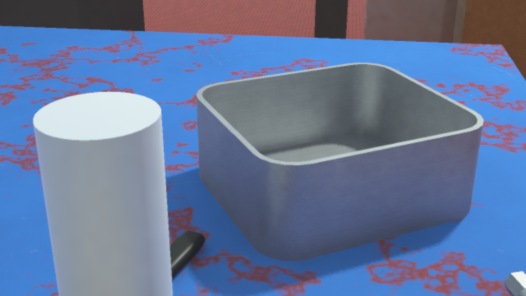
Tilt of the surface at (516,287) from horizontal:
59°
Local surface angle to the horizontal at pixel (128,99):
0°
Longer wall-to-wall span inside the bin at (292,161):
0.106 m
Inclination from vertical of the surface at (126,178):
0°
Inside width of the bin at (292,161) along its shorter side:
0.095 m
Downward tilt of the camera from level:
25°
